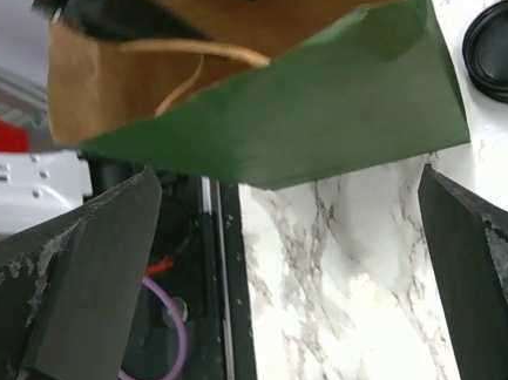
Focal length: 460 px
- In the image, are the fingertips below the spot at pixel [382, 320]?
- No.
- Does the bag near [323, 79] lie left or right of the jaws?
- Looks like right.
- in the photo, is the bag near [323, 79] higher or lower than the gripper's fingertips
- In the photo, the bag near [323, 79] appears higher than the gripper's fingertips.
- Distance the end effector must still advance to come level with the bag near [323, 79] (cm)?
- Still 8 centimeters.
